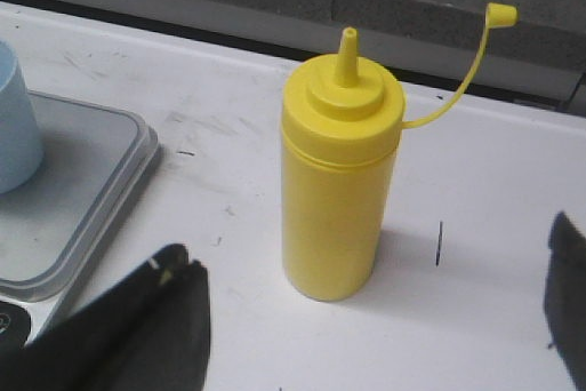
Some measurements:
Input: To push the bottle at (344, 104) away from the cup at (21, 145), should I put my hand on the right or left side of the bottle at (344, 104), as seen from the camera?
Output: left
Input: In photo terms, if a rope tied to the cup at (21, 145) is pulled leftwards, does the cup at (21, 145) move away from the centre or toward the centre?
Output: away from the centre
